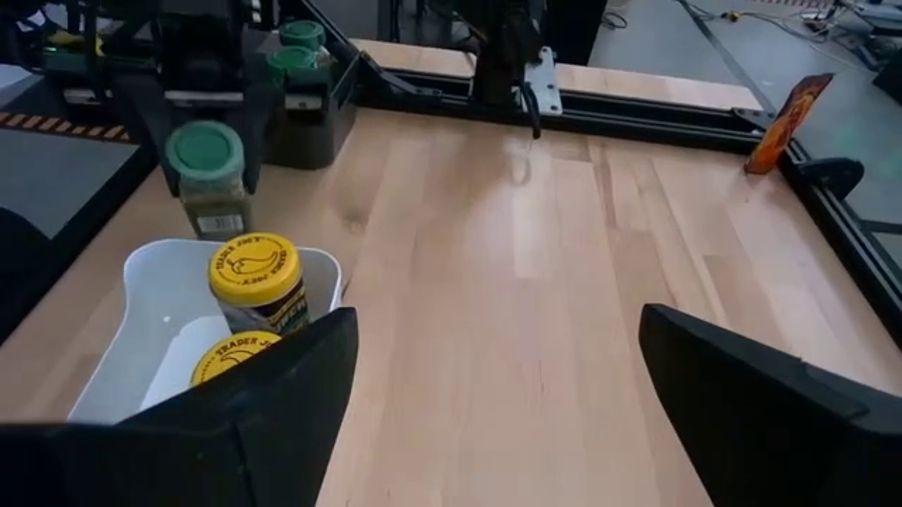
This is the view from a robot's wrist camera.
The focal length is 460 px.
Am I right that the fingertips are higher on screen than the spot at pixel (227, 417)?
Yes

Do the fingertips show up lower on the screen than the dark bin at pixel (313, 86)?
Yes

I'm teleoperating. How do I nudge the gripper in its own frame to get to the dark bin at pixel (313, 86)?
Left: 0.129 m; up: 0.051 m; forward: 0.327 m

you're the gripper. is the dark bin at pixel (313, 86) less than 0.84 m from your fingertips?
Yes

